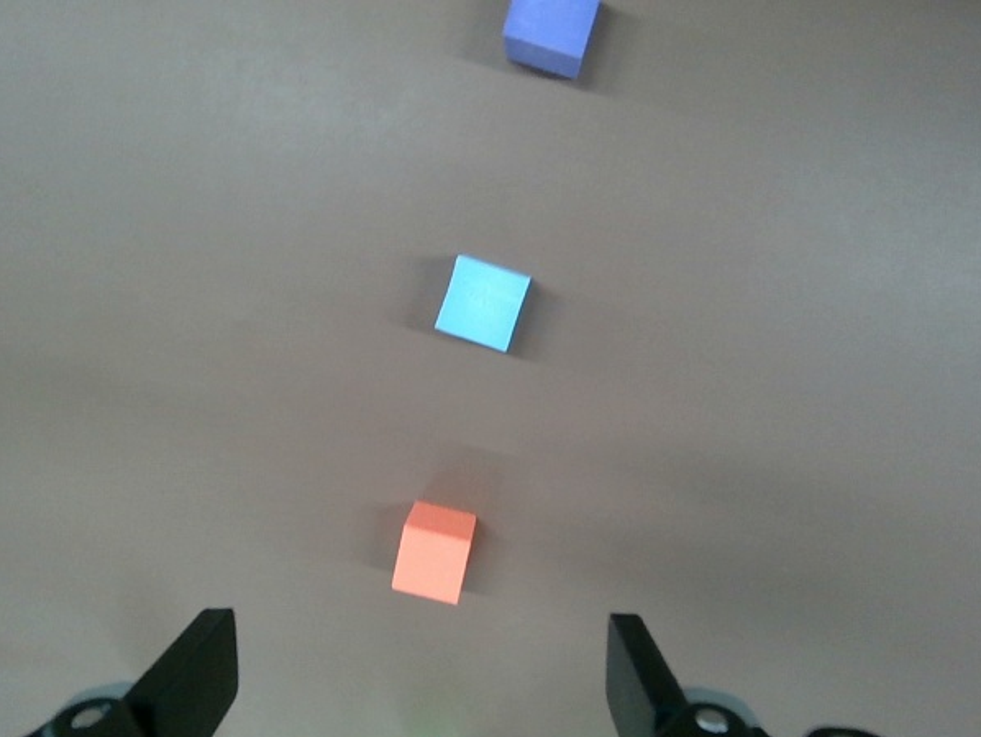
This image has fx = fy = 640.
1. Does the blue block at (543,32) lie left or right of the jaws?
Right, judging by the image.
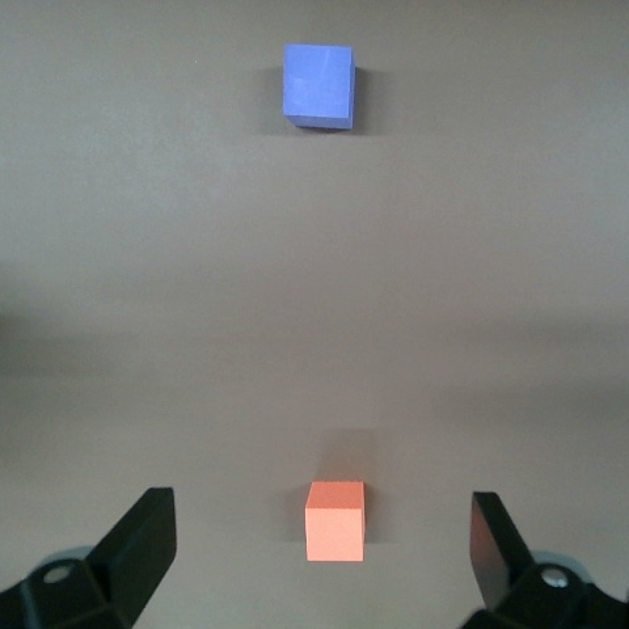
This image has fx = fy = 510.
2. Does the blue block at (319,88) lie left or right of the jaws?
Left, judging by the image.
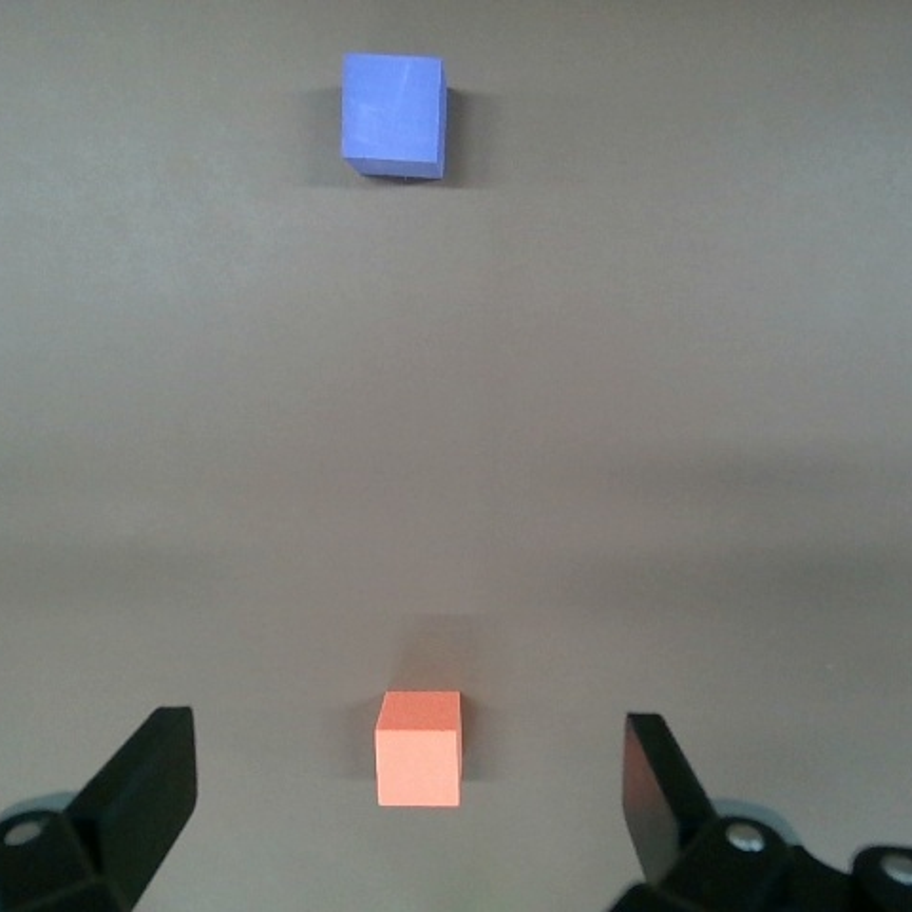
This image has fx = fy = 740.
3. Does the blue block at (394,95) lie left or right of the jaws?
Left, judging by the image.
